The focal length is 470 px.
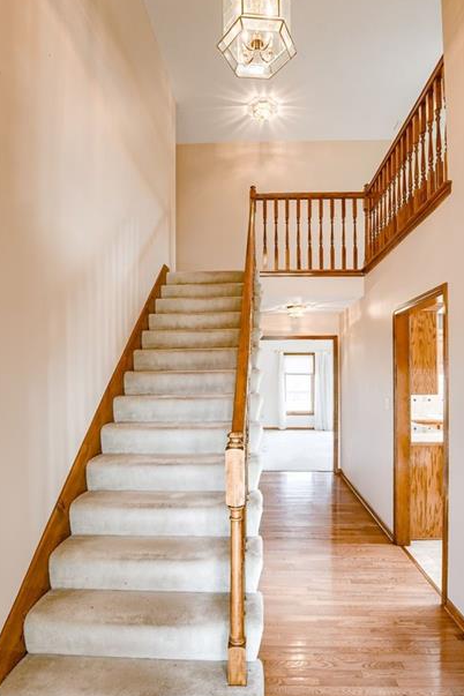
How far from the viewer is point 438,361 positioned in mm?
4518

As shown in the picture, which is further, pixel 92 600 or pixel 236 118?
pixel 236 118

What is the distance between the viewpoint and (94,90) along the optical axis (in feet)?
10.6

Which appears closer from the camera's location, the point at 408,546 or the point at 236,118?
the point at 408,546

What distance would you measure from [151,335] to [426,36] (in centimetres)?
417

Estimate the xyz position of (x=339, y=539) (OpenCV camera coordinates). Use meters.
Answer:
(0.99, 1.76, 4.12)

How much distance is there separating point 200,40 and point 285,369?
964 cm

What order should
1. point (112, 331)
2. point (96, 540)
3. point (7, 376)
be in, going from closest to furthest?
point (7, 376)
point (96, 540)
point (112, 331)

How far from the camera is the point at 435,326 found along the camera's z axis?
442cm

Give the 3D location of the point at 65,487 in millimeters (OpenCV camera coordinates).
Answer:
(-938, 792, 2624)

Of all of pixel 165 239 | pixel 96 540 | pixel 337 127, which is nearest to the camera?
pixel 96 540

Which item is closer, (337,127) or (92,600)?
(92,600)

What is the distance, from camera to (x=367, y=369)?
17.1ft

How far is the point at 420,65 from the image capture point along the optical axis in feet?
17.5

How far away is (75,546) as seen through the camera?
7.99 ft

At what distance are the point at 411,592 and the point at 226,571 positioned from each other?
1.57 meters

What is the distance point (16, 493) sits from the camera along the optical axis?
212 centimetres

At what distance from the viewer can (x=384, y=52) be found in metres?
5.14

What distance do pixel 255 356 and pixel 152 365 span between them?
2.82ft

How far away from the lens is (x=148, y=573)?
2313mm

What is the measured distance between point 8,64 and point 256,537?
2611 mm

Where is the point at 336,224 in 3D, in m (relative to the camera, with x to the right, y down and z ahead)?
(1.51, -1.77, 6.77)

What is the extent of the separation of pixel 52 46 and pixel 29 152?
73cm
